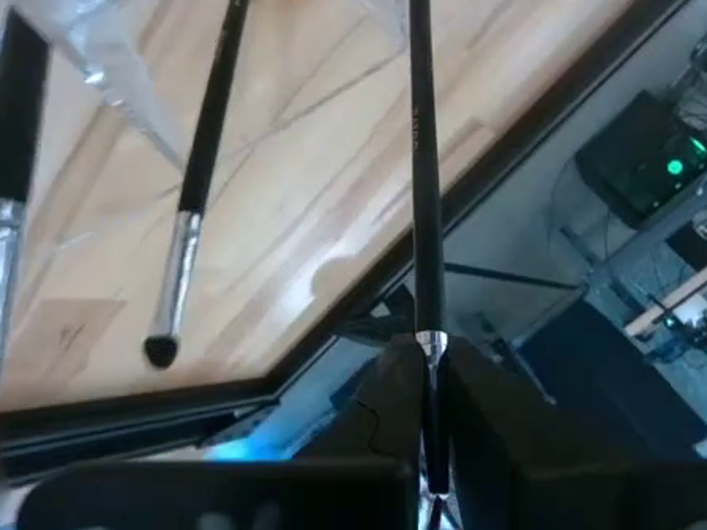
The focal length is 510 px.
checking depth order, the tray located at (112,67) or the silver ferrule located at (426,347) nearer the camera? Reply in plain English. It looks like the silver ferrule is nearer.
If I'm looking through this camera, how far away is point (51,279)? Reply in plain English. Roughly 0.246 m from the viewpoint.
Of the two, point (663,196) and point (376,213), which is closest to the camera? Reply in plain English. Point (376,213), by the look of it.
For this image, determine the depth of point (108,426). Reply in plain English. Roughly 0.355 m.
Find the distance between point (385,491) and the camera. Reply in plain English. Estimated at 0.035 m.
